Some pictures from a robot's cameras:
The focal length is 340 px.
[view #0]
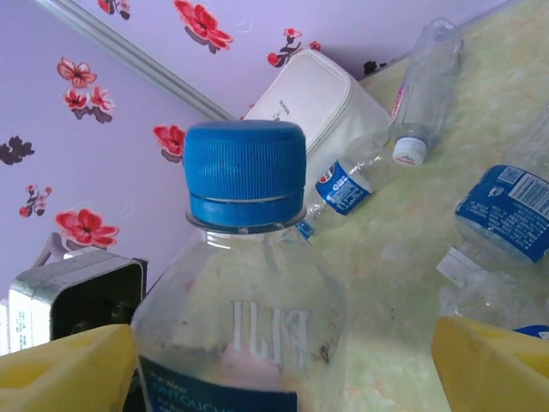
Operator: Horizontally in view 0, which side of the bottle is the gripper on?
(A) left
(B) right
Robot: (A)
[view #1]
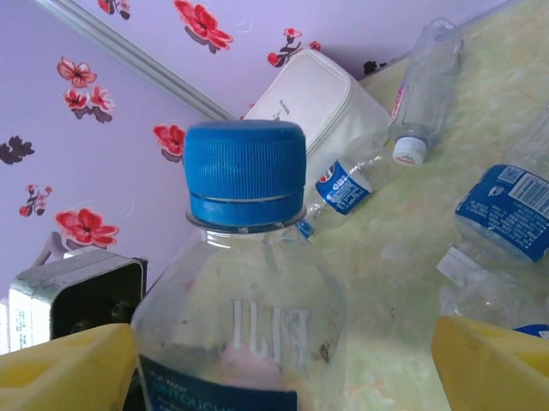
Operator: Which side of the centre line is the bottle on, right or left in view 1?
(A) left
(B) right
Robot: (B)
